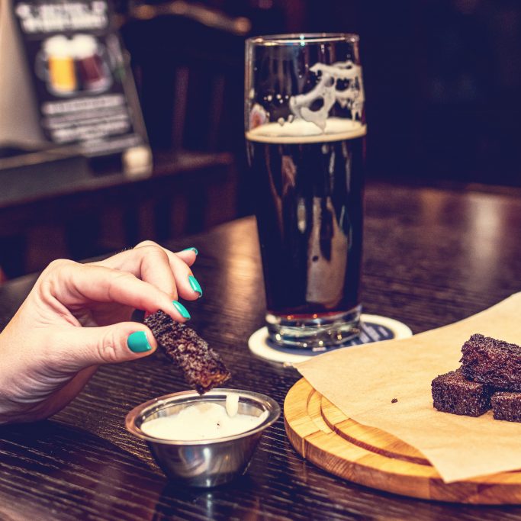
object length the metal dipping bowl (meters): 0.073
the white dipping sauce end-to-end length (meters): 0.065
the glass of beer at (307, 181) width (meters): 0.071
